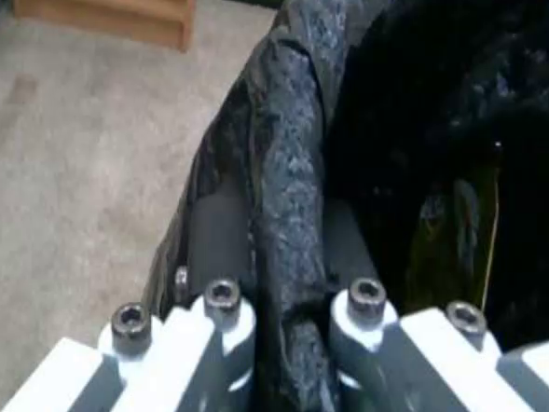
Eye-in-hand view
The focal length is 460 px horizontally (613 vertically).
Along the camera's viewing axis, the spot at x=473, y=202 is 21.7 cm out.
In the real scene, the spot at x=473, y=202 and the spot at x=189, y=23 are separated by 92.6 cm, point to point.
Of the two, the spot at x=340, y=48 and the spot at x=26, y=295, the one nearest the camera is the spot at x=340, y=48.
